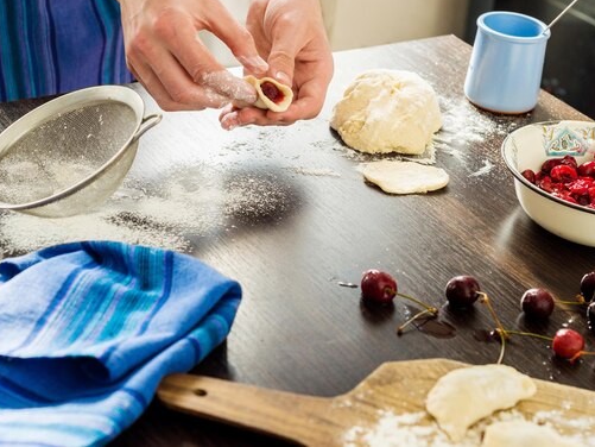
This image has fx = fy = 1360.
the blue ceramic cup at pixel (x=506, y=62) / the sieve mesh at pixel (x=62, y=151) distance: 0.45 m
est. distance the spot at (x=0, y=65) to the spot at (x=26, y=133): 0.28 m
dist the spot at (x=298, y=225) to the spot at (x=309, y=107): 0.14 m
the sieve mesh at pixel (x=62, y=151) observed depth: 1.19 m
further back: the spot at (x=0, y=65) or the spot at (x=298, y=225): the spot at (x=0, y=65)
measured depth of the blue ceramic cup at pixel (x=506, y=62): 1.34 m
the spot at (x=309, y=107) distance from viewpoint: 1.24 m
